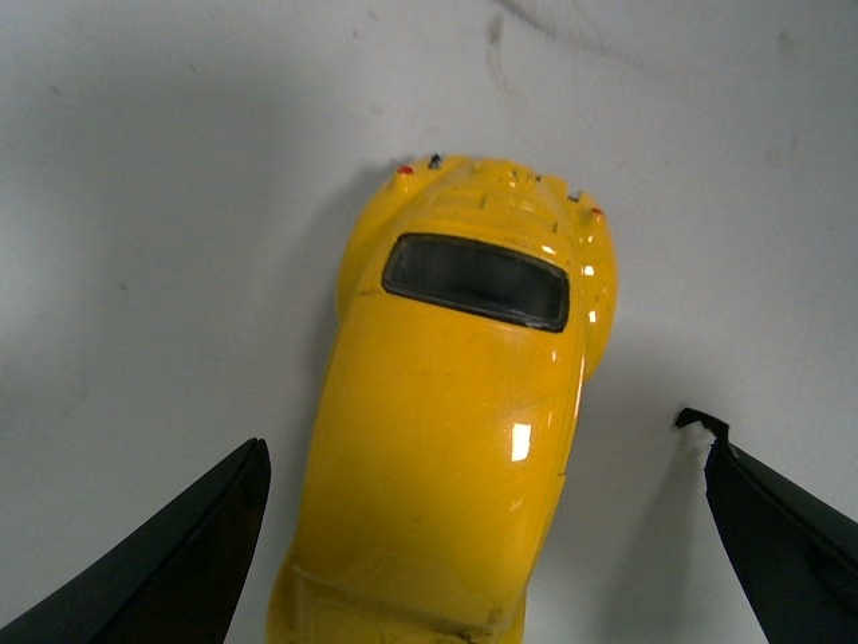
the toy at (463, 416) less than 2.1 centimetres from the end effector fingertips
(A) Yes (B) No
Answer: (B) No
